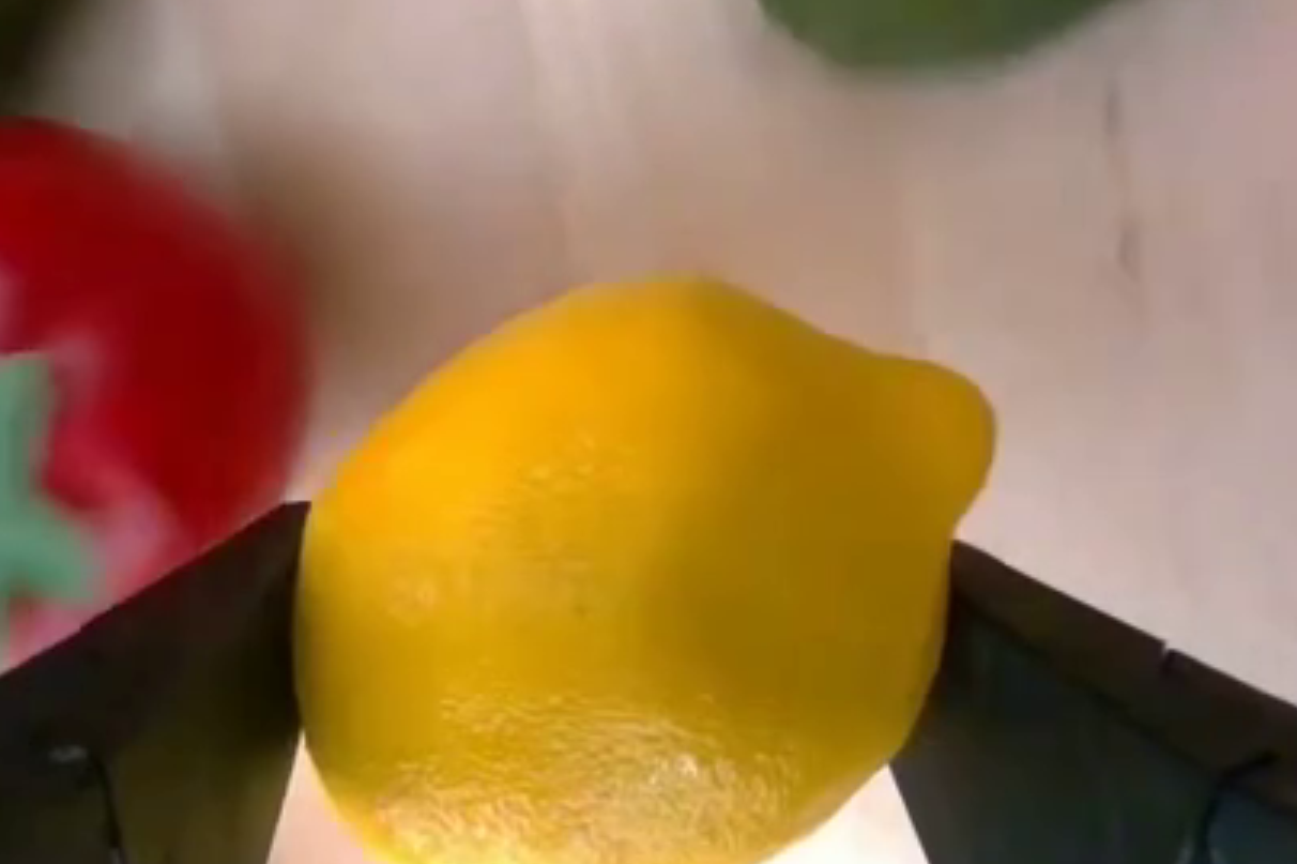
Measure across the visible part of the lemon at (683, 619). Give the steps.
Physical size ≈ 5.2 cm
Edges: (309, 521), (930, 684)
Size in pixels = √((930 - 309)² + (684 - 521)²) = 642 px
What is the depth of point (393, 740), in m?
0.08
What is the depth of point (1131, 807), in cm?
6.1
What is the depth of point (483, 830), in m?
0.08
